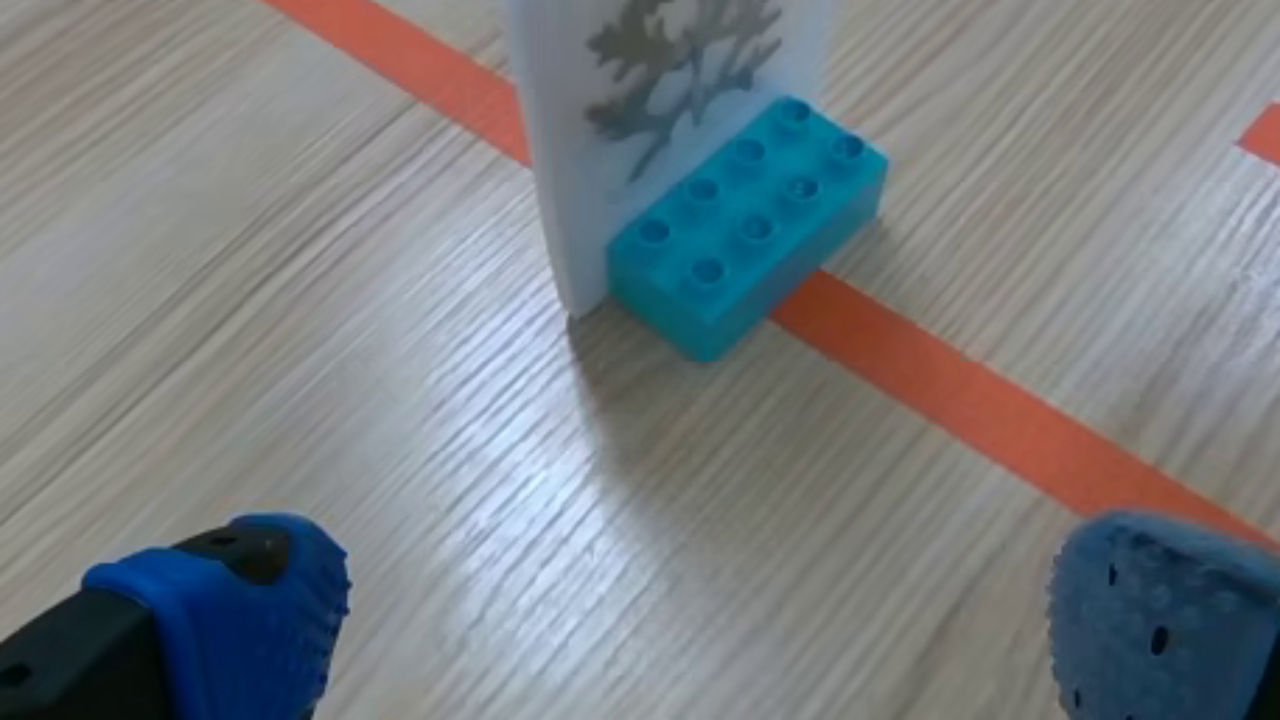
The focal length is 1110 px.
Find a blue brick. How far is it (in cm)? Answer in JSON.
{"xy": [774, 203], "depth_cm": 24.8}
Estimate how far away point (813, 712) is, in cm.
21.8
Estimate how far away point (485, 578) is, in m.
0.24
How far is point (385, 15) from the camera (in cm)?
31.4
